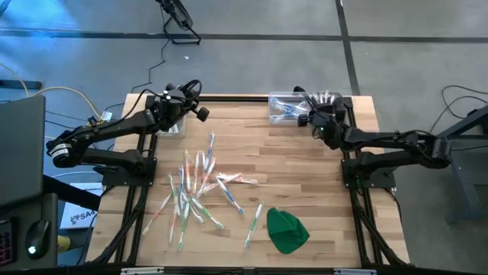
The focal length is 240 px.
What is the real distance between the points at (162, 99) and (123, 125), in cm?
14.0
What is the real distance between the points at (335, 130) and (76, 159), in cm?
80.6
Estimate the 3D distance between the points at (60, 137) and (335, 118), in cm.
92.7
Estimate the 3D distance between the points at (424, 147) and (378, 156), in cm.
16.0
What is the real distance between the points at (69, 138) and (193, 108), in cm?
39.1
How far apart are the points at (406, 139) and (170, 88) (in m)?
0.78
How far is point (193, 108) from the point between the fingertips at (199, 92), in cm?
9.9
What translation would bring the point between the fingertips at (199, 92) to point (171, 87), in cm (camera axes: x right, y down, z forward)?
-8.3, -0.1, -8.4
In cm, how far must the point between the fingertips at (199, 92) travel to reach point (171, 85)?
12.0
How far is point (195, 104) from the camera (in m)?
0.88
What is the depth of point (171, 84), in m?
0.88
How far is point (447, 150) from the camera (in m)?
0.68
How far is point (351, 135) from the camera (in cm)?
82.3
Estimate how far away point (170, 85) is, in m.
0.87
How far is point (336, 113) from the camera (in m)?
0.94
